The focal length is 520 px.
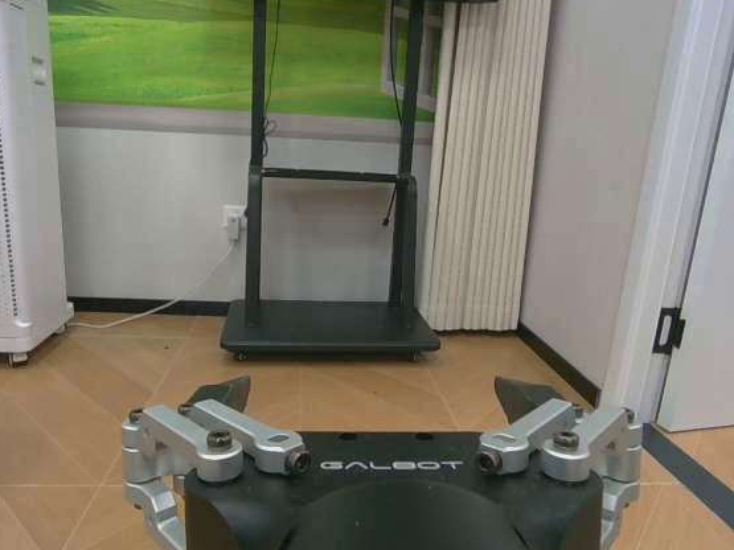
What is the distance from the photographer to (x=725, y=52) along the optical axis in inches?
47.06

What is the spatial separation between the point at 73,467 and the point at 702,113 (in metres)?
1.62

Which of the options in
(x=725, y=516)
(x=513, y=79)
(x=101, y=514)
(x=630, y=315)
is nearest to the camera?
(x=101, y=514)

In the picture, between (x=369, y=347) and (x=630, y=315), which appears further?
(x=369, y=347)

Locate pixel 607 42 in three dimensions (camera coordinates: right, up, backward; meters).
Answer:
(0.685, 0.663, -1.480)

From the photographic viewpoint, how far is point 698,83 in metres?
1.20

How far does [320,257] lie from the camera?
199.6cm

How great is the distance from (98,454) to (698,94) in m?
1.59

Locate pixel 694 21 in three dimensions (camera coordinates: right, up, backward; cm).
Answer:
(73.8, 57.1, -117.5)

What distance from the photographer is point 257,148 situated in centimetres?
173.2

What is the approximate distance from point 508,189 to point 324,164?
0.67 meters

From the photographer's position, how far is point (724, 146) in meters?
1.24

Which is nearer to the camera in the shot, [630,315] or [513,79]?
[630,315]

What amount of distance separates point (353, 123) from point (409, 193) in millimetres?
373

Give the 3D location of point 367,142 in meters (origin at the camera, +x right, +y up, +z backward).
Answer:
(-0.002, 0.491, -1.907)

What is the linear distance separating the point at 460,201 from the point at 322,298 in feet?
2.13

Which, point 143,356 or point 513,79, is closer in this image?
point 143,356

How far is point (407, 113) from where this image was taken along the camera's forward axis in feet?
5.83

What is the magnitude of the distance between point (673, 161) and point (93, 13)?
5.956 ft

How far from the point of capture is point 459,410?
1.45m

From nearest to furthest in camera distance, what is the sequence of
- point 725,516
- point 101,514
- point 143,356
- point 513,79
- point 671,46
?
point 101,514, point 725,516, point 671,46, point 143,356, point 513,79

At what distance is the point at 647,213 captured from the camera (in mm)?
1292

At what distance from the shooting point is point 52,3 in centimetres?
165.9
